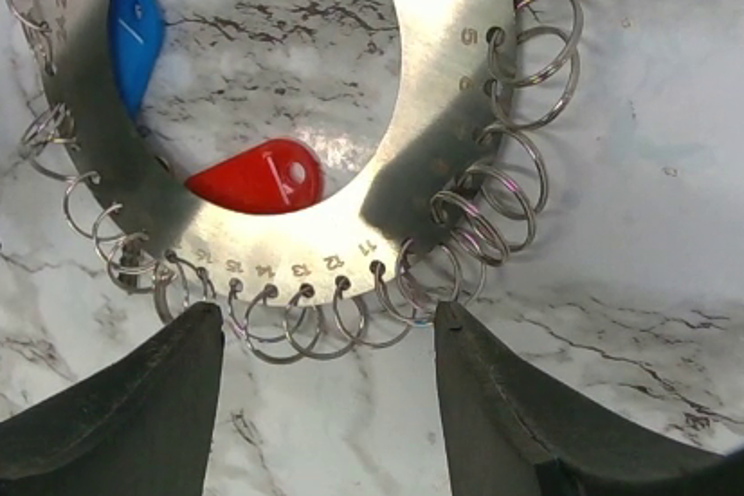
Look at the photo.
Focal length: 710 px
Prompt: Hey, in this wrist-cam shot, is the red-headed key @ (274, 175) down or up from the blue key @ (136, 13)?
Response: Down

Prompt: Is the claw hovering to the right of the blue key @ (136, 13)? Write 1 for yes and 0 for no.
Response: 1

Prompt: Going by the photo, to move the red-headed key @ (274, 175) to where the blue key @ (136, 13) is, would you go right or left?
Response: Left

